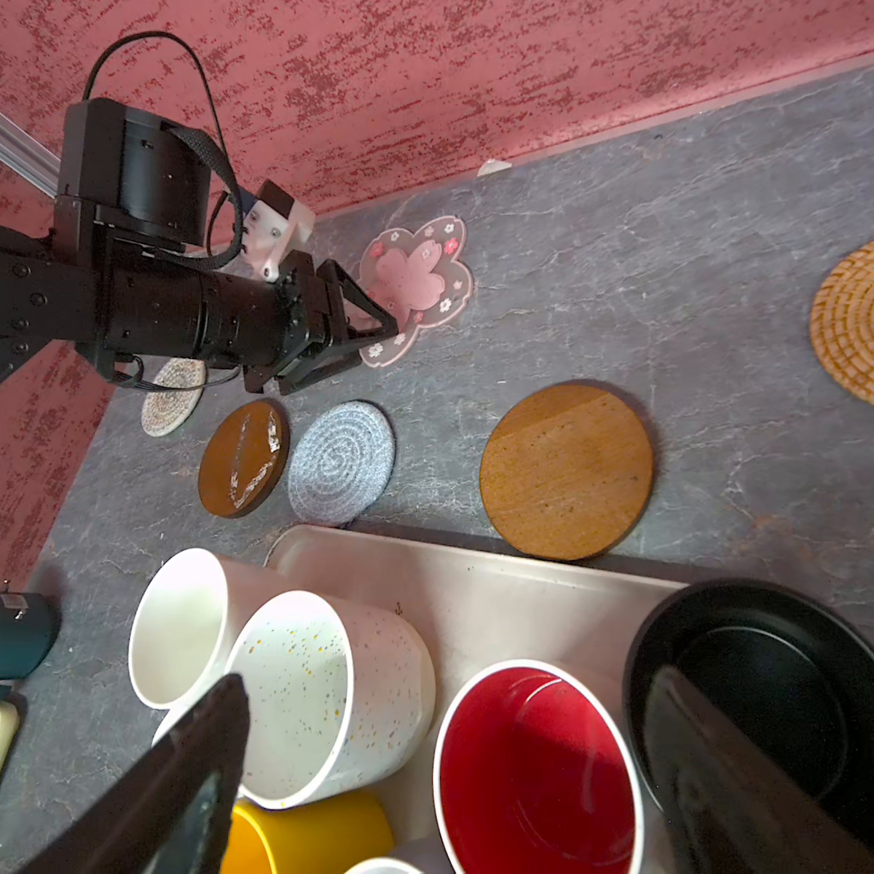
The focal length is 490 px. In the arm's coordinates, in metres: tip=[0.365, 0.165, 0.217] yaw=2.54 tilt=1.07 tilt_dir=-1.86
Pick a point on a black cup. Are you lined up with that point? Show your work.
Black cup: pixel (809, 680)
Where the gripper would land, going straight down: (595, 719)
Error right in the picture: about 0.077 m
Error up in the picture: about 0.015 m
Picture right, in the arm's axes = (cos(yaw), sin(yaw)) = (cos(2.54), sin(2.54)) = (-0.824, 0.566)
Picture up, in the arm's axes = (-sin(yaw), cos(yaw)) = (-0.566, -0.824)
Move = error right * picture right + error up * picture up = 0.077 * (-0.824, 0.566) + 0.015 * (-0.566, -0.824) = (-0.072, 0.031) m
Target = tip + move = (0.365, 0.165) + (-0.072, 0.031) = (0.293, 0.196) m
Length of the move = sqrt((-0.072)^2 + 0.031^2) = 0.078 m
Lined up (within 0.02 m)? 0.078 >= 0.02, so no
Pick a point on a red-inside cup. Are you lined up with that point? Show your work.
Red-inside cup: pixel (537, 765)
Where the gripper would land, going straight down: (595, 719)
Error right in the picture: about -0.051 m
Error up in the picture: about -0.018 m
Picture right, in the arm's axes = (cos(yaw), sin(yaw)) = (cos(2.54), sin(2.54)) = (-0.824, 0.566)
Picture up, in the arm's axes = (-sin(yaw), cos(yaw)) = (-0.566, -0.824)
Move = error right * picture right + error up * picture up = -0.051 * (-0.824, 0.566) + (-0.018) * (-0.566, -0.824) = (0.052, -0.014) m
Target = tip + move = (0.365, 0.165) + (0.052, -0.014) = (0.417, 0.151) m
Length of the move = sqrt(0.052^2 + (-0.014)^2) = 0.054 m
Lined up (within 0.02 m)? 0.054 >= 0.02, so no
